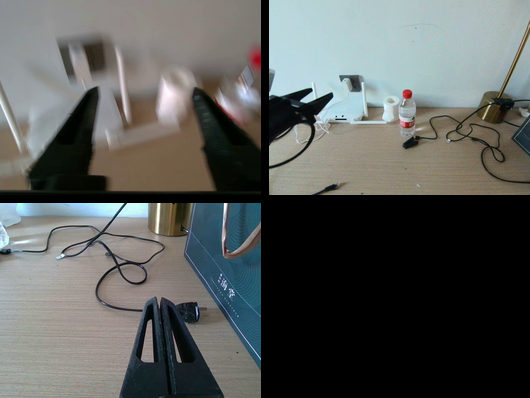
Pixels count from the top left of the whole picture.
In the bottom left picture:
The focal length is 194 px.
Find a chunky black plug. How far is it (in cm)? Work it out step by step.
Position in the image: (189, 312)
Endpoints: (186, 302), (191, 323)
Span in the image = sqrt((191 - 186)^2 + (323 - 302)^2) = 22 px
True span ≈ 3.2 cm
Distance from the camera = focal length * true span / span in the image = 194 * 3.2 / 22 = 28.2 cm
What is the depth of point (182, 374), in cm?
7.6
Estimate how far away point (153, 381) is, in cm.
7.4
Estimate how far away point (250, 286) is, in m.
0.229
